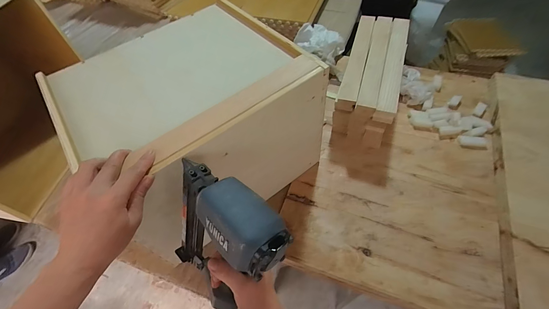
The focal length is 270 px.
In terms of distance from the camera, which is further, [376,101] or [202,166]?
[376,101]

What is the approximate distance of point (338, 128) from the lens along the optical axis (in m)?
0.67

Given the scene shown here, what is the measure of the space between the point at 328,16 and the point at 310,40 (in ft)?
0.73

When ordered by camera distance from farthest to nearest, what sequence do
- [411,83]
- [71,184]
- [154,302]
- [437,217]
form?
[154,302]
[411,83]
[437,217]
[71,184]

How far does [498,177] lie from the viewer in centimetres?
57.3

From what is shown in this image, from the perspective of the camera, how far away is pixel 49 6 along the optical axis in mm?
1206

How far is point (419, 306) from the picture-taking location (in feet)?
1.56

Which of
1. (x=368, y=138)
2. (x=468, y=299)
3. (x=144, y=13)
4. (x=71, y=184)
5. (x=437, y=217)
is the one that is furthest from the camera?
(x=144, y=13)

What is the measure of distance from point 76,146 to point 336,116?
51.4 centimetres

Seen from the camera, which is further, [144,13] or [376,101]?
[144,13]

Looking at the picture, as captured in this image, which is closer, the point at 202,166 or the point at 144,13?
the point at 202,166

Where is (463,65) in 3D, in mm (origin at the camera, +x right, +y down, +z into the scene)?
(1024, -483, 1462)

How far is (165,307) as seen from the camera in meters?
1.22

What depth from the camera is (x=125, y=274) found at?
1.31 metres

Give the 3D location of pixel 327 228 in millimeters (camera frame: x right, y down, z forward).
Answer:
(110, 154, 558)

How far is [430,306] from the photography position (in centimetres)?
47.5

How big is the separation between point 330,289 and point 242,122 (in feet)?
3.59

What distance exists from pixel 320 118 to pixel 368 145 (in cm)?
19.9

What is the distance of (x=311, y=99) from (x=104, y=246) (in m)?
0.35

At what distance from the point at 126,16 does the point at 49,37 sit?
0.57m

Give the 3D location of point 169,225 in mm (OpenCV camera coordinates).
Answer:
(-174, 117, 444)

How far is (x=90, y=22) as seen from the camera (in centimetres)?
111.3

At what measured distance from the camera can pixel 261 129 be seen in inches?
16.94
